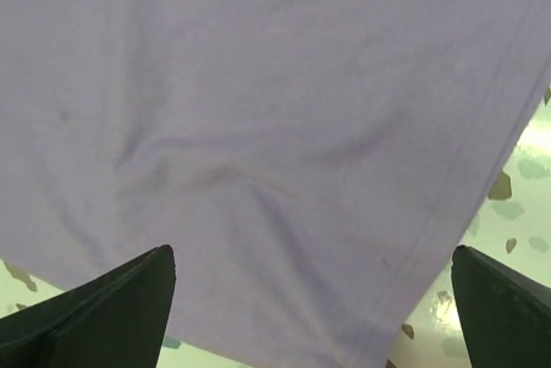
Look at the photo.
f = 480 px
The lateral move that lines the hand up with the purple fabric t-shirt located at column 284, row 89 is 1.7 centimeters to the left.
